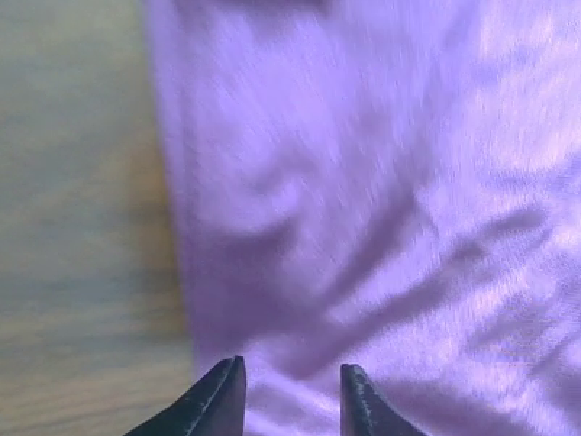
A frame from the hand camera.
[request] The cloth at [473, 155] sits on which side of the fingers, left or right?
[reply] right
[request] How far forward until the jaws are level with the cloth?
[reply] 50 mm
